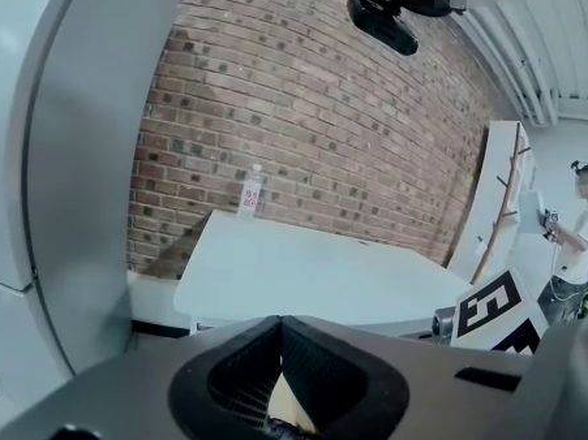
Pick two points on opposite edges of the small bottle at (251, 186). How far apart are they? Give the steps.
Physical span ≈ 20.3 cm
Opposite edges: (244, 218), (257, 164)
Apparent span = √((257 − 244)² + (218 − 164)²) = 56 px
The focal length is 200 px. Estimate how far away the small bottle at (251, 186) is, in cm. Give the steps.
Distance from the camera = focal length × physical span ÷ apparent span = 200 × 20.3 ÷ 56 = 72.5 cm
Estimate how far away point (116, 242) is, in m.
0.600
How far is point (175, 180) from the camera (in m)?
0.731
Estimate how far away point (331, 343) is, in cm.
6.7
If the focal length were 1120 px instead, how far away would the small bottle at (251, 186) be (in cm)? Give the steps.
Distance from the camera = focal length × physical span ÷ apparent span = 1120 × 20.3 ÷ 56 = 406.0 cm
